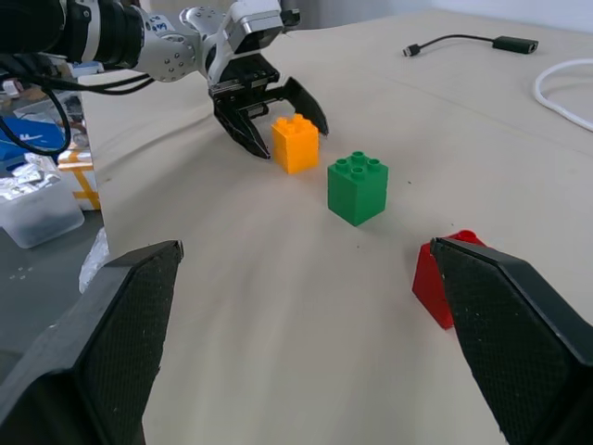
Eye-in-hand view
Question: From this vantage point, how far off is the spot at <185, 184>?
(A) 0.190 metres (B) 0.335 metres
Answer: (B)

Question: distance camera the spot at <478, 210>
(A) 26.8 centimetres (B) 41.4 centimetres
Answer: (A)

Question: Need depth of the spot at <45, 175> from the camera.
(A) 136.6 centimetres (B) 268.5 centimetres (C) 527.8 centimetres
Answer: (A)

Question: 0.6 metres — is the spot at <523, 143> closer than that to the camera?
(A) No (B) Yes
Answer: (B)

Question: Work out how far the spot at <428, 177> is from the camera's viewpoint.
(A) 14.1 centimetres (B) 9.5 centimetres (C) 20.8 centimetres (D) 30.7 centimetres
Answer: (D)

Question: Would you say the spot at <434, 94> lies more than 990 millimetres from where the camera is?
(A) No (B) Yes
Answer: (A)

